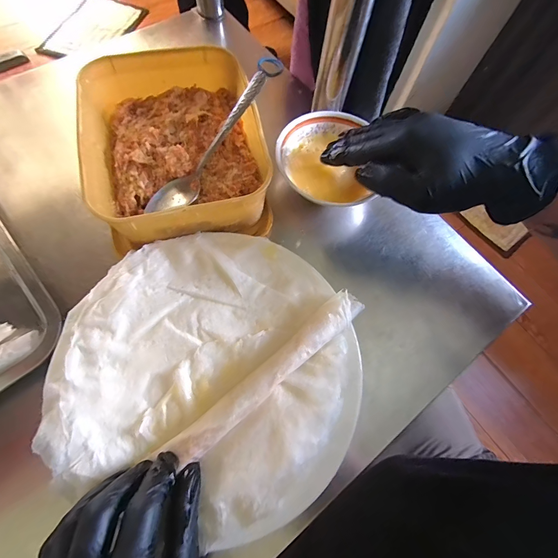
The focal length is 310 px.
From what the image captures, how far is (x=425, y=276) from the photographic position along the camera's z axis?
0.33 metres

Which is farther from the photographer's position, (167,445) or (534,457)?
(534,457)

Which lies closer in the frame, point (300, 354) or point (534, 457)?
point (300, 354)

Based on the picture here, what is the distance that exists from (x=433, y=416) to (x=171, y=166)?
0.49 m

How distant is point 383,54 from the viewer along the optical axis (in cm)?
31.0

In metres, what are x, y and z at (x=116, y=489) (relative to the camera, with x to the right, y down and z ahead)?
(-0.102, 0.132, 0.194)

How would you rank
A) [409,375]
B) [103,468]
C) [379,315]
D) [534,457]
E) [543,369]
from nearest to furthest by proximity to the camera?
1. [103,468]
2. [409,375]
3. [379,315]
4. [534,457]
5. [543,369]

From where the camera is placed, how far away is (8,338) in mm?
274

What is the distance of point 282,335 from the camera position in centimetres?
27.2

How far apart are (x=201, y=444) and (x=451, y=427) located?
41.1 centimetres

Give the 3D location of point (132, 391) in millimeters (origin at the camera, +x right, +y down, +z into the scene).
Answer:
(-119, 92, 251)

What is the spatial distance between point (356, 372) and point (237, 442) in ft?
0.37

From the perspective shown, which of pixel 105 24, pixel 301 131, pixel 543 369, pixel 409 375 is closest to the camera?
pixel 409 375

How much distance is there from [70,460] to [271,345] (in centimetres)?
17.1

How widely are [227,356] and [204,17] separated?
1.622 feet

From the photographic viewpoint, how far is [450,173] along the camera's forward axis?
23.6cm

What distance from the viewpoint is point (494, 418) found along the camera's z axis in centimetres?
102.7

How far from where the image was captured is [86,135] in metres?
0.28

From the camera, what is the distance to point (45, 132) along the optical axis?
0.37 meters

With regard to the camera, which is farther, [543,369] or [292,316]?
[543,369]

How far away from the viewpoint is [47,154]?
357mm

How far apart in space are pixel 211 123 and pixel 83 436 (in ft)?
1.01

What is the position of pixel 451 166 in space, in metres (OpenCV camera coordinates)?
(0.132, -0.086, 0.235)
